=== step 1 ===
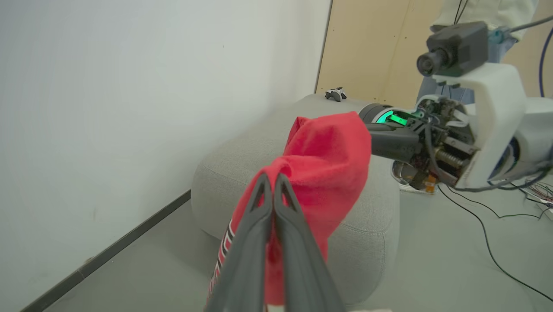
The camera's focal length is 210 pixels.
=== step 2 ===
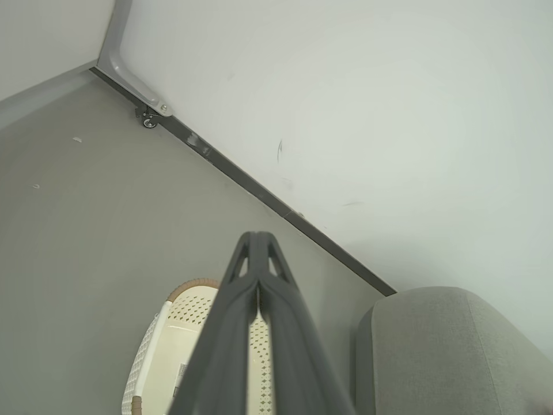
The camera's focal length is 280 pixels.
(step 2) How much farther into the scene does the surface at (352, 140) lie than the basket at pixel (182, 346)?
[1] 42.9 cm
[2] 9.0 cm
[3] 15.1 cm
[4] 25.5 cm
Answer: 4
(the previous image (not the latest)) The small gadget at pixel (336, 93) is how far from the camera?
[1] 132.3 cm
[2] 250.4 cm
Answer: 1
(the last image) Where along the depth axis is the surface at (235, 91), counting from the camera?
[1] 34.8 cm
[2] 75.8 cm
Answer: 2
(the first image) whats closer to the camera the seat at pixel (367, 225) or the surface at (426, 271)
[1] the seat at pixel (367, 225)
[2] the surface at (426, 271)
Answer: 1
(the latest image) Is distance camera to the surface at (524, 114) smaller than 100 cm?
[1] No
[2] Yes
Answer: 2
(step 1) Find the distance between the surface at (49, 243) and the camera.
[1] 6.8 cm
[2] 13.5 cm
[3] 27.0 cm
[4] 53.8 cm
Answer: 4
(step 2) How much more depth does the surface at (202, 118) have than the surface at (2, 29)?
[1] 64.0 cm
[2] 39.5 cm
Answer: 2
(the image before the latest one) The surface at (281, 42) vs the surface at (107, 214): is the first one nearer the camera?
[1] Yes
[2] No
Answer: 2
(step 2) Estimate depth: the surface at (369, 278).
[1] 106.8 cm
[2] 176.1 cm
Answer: 1
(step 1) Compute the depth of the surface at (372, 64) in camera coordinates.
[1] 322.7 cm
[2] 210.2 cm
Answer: 2
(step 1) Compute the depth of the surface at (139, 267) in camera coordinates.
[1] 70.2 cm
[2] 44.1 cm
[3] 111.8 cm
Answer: 1
